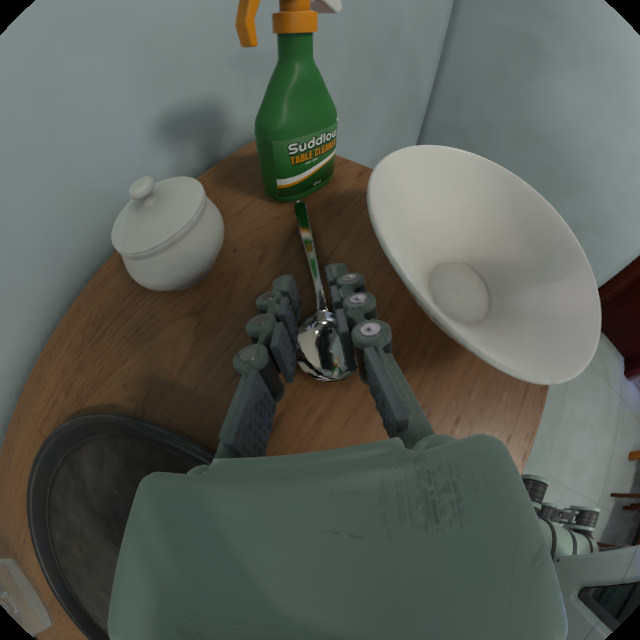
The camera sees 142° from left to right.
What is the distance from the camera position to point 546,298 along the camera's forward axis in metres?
0.148

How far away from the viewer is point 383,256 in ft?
0.702

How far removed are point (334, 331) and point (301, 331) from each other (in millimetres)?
24

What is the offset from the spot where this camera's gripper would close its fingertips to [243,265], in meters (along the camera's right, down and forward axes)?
(-0.060, -0.034, 0.058)

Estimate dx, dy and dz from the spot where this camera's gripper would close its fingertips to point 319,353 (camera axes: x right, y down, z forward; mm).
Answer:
(4, 35, 26)

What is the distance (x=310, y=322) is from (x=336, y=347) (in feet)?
0.082

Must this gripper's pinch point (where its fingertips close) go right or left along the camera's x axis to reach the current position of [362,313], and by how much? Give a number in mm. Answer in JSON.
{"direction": "right", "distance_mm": 22}

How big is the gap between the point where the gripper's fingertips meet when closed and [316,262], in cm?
5.3

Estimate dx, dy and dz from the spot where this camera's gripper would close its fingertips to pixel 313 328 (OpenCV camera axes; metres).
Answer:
(-0.001, 0.018, 0.029)

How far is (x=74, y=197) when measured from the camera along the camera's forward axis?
14.8 cm

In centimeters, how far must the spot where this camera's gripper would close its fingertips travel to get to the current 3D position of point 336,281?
2.1

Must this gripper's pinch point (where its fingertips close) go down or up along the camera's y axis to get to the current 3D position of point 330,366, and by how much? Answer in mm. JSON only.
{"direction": "down", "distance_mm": 43}

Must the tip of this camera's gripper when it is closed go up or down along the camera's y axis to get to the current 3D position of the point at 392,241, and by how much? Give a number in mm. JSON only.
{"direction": "up", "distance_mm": 33}

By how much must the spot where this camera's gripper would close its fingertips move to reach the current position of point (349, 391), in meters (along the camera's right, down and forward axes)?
(0.024, 0.060, 0.019)

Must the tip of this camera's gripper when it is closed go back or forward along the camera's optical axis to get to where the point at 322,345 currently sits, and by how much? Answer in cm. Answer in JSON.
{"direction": "forward", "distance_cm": 2.9}

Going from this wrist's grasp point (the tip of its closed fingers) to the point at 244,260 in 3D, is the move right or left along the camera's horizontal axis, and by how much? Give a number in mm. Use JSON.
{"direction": "left", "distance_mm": 60}

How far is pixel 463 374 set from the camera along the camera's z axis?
17.3 cm

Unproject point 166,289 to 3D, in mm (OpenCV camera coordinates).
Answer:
(-114, -23, 167)

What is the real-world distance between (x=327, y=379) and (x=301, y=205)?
16.8cm

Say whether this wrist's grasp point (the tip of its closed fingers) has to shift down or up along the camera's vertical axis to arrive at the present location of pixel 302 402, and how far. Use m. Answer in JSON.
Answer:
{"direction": "down", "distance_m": 0.067}
